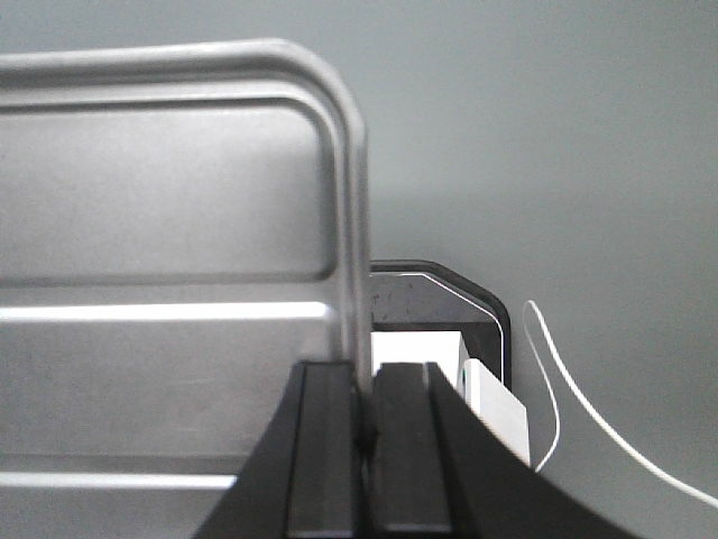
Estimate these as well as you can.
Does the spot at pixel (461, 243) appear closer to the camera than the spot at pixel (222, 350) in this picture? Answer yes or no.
no
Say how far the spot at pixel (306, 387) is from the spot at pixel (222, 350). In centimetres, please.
3.5 centimetres
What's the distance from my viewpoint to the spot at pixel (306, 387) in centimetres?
11.0 centimetres
